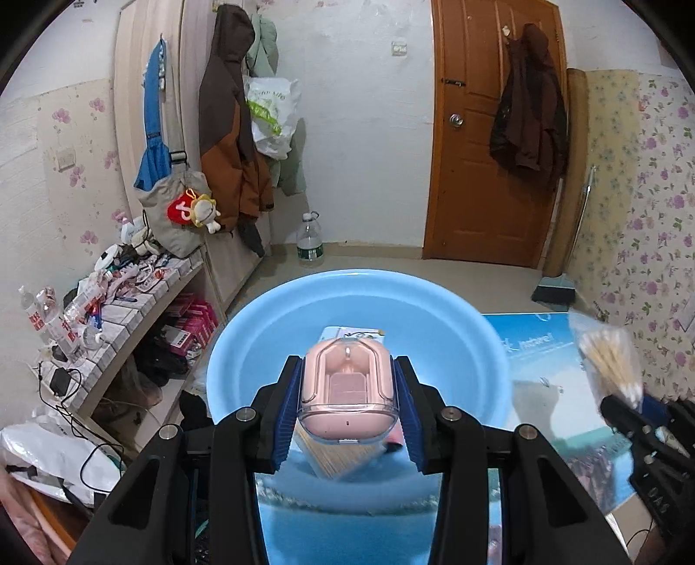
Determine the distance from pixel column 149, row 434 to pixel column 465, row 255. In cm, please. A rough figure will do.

~194 cm

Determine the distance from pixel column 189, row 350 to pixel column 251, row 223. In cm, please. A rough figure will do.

~59 cm

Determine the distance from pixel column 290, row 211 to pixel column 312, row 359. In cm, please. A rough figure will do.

~164 cm

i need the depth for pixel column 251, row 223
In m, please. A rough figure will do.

Somewhere near 1.07 m.

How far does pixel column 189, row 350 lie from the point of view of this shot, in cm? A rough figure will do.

91 cm.

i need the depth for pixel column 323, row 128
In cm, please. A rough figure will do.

Somewhere near 131 cm.

